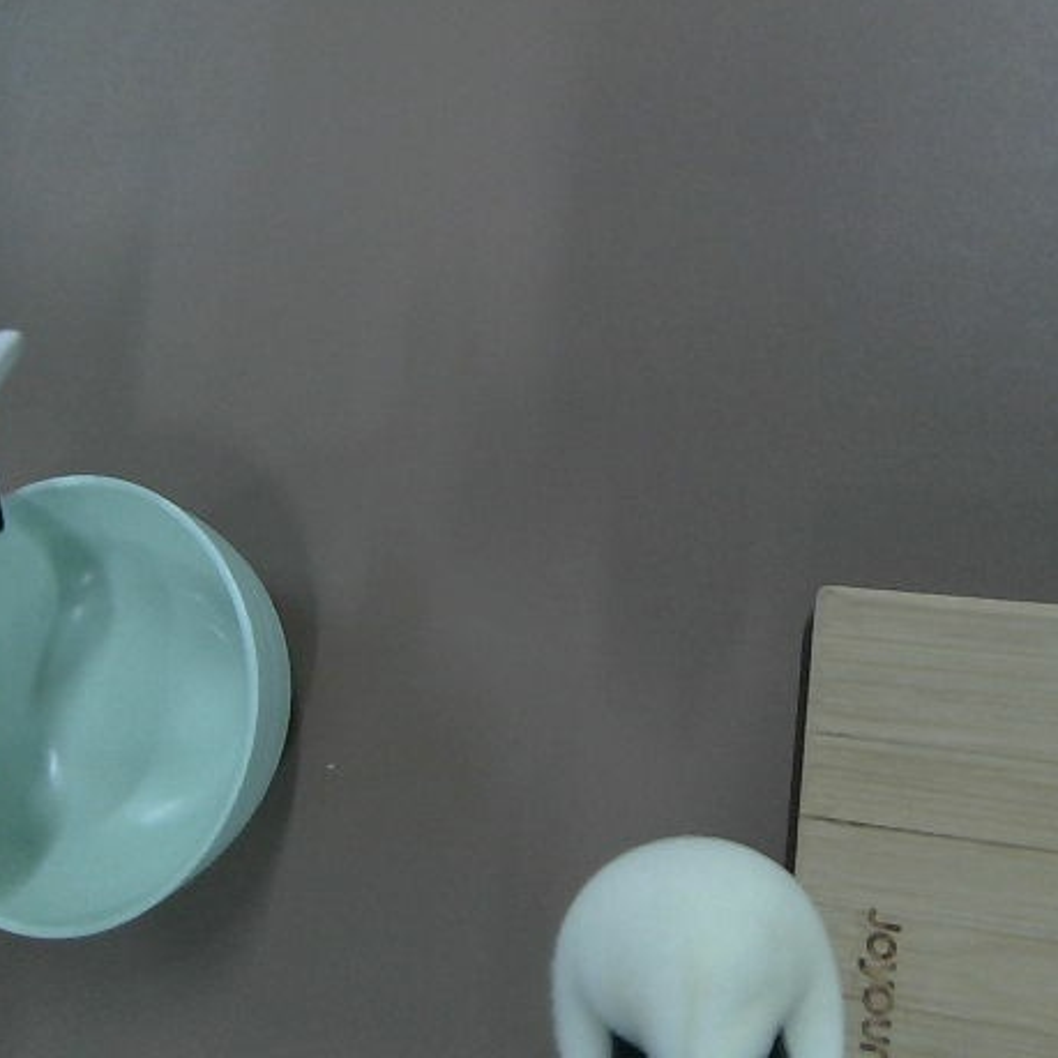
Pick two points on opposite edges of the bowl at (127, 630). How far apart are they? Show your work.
True size ≈ 12.6 cm
Edges: (84, 935), (141, 487)
Apparent size = √((141 - 84)² + (935 - 487)²) = 452 px
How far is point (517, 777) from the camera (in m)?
0.33
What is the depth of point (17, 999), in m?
0.37
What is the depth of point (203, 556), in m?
0.34
